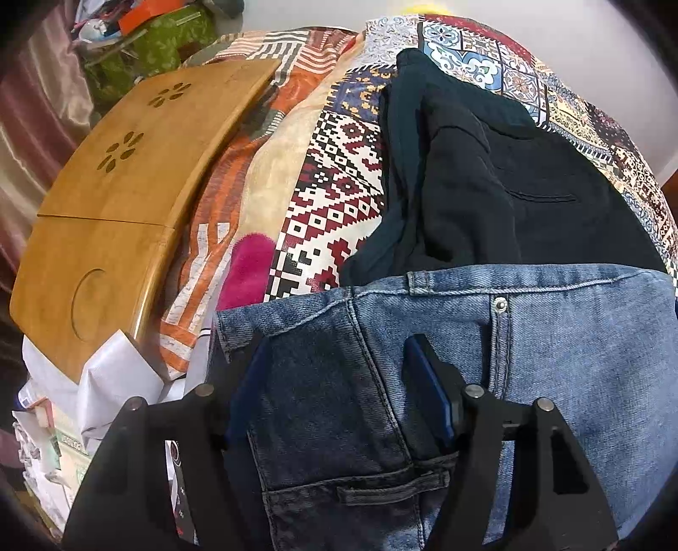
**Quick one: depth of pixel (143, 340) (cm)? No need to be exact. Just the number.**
15

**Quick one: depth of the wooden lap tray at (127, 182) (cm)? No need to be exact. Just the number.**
20

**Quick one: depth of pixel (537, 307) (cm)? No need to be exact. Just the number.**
9

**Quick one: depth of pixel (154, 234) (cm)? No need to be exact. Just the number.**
18

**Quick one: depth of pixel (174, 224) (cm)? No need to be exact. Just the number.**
19

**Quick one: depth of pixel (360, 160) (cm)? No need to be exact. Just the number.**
20

